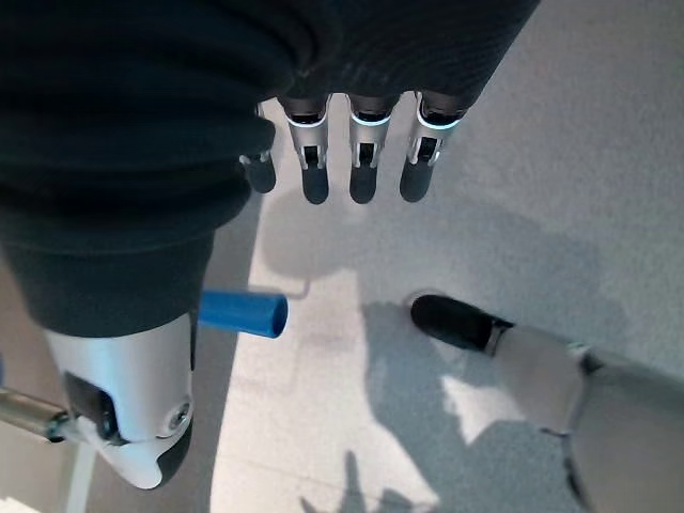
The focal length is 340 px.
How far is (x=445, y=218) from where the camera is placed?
0.605 m

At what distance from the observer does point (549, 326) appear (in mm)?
553

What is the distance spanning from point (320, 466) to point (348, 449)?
0.190 ft

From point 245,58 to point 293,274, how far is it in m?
0.600

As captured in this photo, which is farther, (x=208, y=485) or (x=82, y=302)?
(x=208, y=485)

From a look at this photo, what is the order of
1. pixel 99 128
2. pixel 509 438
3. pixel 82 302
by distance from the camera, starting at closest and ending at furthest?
1. pixel 99 128
2. pixel 82 302
3. pixel 509 438

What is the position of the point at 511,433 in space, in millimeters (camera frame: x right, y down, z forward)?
(287, 249, 525)

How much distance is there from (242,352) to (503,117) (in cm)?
64.9

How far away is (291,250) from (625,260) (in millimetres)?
560

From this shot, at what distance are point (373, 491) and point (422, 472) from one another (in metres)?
0.086

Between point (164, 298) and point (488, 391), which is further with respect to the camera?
point (488, 391)

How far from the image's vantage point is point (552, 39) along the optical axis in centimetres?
61.4

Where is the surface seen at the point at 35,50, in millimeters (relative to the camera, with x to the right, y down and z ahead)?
(-34, -26, 39)

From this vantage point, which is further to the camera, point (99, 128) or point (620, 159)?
point (620, 159)

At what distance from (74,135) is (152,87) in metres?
0.012

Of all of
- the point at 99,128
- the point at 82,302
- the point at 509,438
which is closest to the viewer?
the point at 99,128

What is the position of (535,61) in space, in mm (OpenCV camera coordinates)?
(382, -386, 614)

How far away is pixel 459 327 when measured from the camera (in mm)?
540

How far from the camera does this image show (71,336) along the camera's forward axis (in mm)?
83

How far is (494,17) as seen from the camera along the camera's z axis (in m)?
0.074

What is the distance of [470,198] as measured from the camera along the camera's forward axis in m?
0.603

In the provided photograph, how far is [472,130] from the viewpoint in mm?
623

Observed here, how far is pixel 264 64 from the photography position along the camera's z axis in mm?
54
